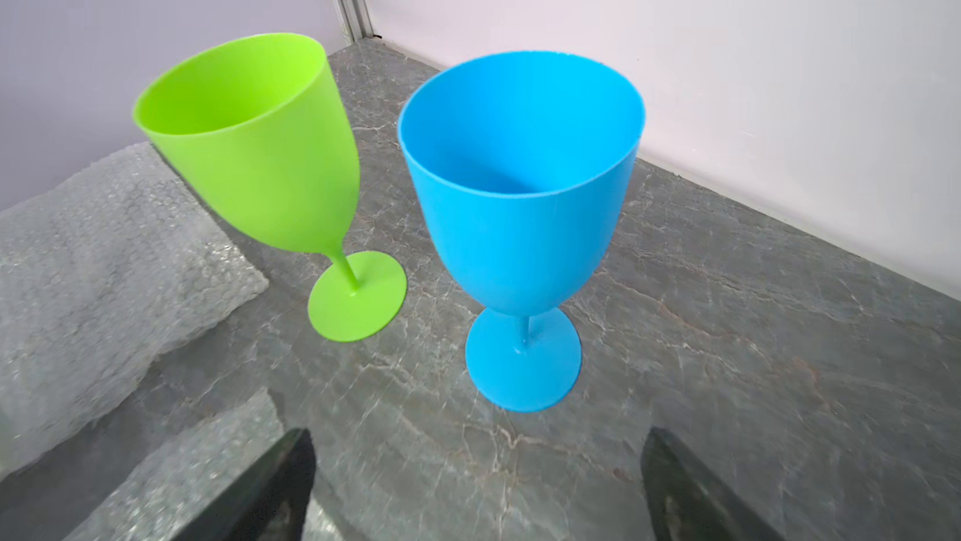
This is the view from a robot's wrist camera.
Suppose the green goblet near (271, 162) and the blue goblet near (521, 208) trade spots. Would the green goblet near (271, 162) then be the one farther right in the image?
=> yes
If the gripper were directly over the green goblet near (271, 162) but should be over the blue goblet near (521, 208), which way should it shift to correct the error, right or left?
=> right
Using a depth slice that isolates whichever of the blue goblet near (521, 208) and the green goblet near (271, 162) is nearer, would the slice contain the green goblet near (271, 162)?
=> no
